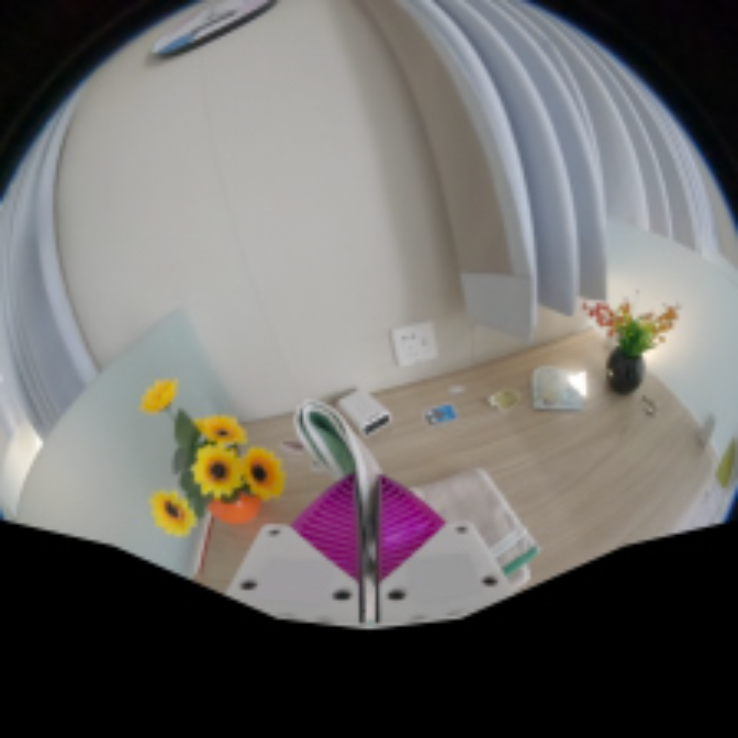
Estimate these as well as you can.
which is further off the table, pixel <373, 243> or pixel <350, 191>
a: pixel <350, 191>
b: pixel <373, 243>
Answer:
a
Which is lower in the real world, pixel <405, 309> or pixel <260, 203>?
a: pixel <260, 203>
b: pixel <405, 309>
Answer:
b
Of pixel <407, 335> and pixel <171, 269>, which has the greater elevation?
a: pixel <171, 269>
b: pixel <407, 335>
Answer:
a
